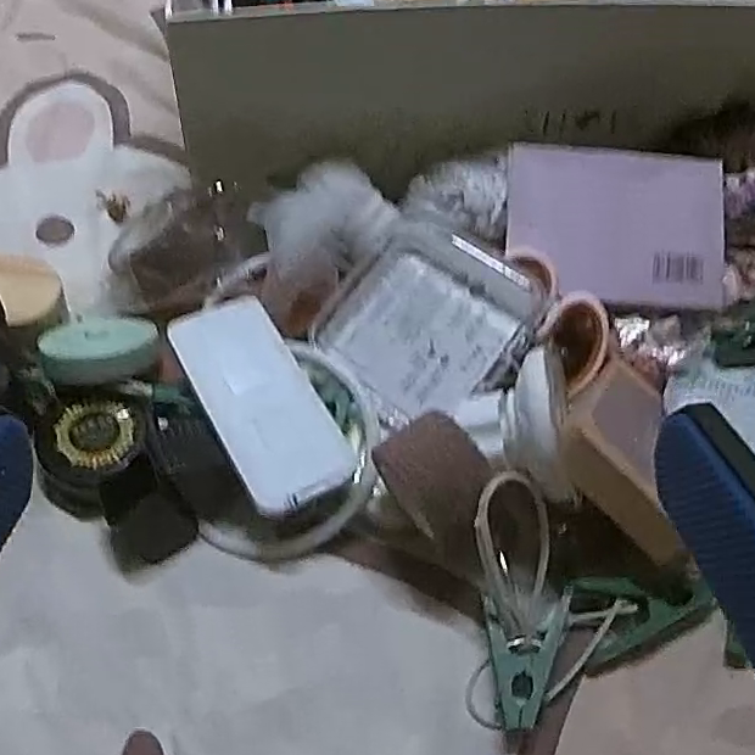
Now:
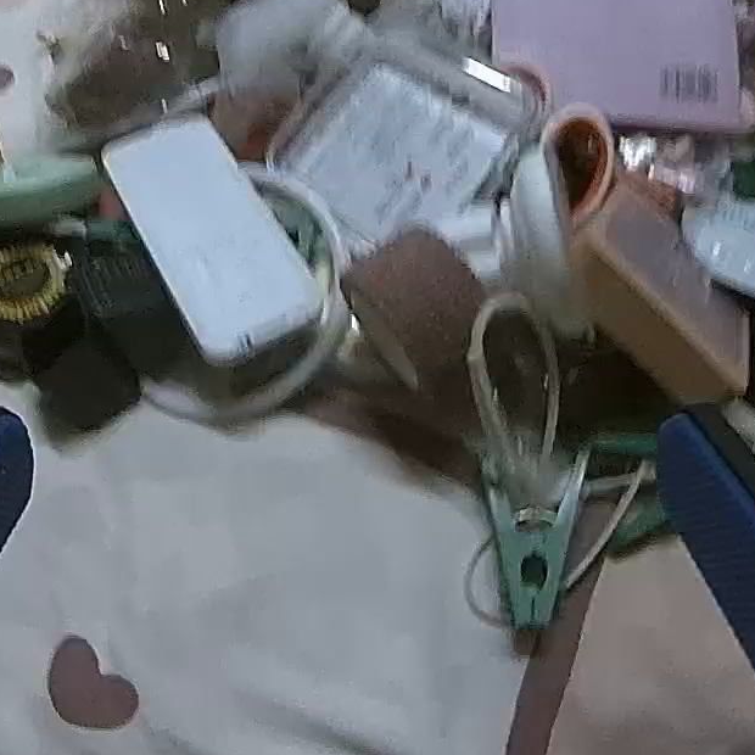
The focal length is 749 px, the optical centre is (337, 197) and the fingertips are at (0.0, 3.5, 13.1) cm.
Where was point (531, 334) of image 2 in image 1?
[528, 498]
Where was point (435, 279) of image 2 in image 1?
[449, 456]
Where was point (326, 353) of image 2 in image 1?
[358, 506]
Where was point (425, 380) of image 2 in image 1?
[439, 534]
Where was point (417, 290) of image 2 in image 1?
[433, 465]
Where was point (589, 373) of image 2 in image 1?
[576, 527]
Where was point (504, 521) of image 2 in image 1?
[500, 646]
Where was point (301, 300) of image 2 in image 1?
[338, 465]
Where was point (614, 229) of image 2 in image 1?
[601, 412]
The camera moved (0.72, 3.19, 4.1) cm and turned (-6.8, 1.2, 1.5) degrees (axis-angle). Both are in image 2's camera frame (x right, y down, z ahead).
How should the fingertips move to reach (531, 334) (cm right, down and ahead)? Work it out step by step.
Same point in image 1: (528, 498)
Lens distortion: too large to triangulate
Estimated depth ≈ 19.7 cm
Right of the camera ≈ 5.3 cm
Down from the camera ≈ 3.7 cm
From the fingertips = (right, down, depth) - fingertips = (5.3, 3.7, 19.7) - (0.0, 3.5, 13.1) = (5.3, 0.2, 6.6) cm
Is that point where the fingertips would close? no
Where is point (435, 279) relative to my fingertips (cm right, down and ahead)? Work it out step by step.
Same point in image 1: (449, 456)
Lens distortion: too large to triangulate
Estimated depth ≈ 18.1 cm
Right of the camera = (x - centre x) * depth / focal length = (435 - 337) * 18.1 / 749 = 2.4 cm
Down from the camera = (y - centre y) * depth / focal length = (279 - 197) * 18.1 / 749 = 2.0 cm
From the fingertips = (right, down, depth) - fingertips = (2.4, 2.0, 18.1) - (0.0, 3.5, 13.1) = (2.4, -1.5, 5.0) cm
Is that point where the fingertips would close? no
